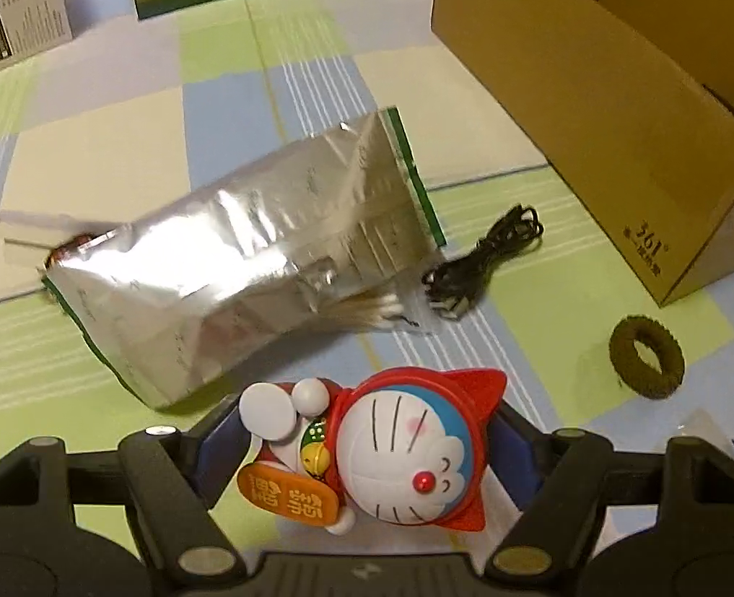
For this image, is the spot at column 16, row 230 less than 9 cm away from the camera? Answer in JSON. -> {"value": false}
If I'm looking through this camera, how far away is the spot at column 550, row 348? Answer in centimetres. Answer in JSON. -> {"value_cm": 28.0}
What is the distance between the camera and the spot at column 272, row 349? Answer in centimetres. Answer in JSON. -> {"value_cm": 27.2}
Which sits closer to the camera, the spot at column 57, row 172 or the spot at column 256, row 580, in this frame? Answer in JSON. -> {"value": "spot at column 256, row 580"}
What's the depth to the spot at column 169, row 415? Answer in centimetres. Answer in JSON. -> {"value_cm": 24.7}
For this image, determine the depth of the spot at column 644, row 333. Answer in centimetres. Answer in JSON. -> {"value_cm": 27.5}
